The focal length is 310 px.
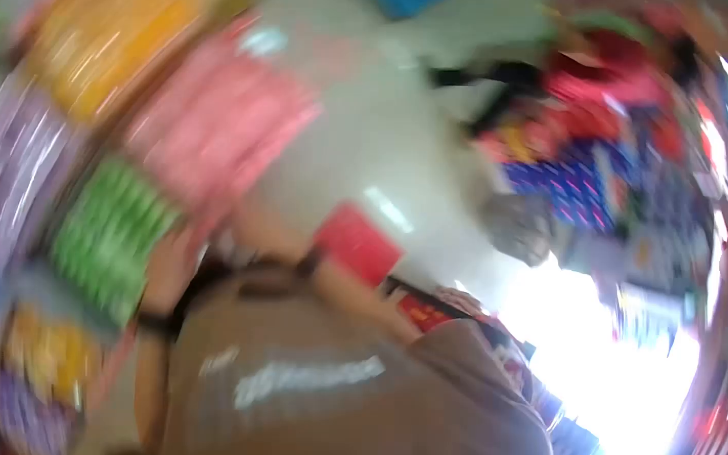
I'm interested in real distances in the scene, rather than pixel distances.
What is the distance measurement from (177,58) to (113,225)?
1.109ft

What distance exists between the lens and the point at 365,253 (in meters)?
1.571

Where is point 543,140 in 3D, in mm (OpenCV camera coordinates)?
(1015, -484, 1503)

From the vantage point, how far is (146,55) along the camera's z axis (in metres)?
0.341

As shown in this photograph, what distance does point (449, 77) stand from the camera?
1537 millimetres

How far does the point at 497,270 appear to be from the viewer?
8.465 ft

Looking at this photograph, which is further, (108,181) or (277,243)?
(277,243)

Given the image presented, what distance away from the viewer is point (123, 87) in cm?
34.6

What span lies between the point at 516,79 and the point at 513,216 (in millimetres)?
1017

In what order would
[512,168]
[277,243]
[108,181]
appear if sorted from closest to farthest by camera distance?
[108,181], [512,168], [277,243]

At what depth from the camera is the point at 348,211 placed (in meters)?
1.460

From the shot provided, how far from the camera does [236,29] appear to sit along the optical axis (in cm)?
54.4

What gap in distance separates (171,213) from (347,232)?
966 millimetres

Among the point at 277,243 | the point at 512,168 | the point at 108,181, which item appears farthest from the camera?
the point at 277,243

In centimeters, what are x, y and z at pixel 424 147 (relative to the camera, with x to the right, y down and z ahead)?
(41.2, -53.1, 201.9)

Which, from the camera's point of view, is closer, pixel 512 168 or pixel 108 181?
pixel 108 181

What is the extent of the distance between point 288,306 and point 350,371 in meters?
0.158

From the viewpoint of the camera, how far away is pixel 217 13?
477 mm

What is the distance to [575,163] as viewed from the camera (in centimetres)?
148.4

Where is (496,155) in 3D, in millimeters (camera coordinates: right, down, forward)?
(822, -442, 1783)

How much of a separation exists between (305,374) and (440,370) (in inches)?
5.19

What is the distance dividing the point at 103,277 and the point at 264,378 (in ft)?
1.438
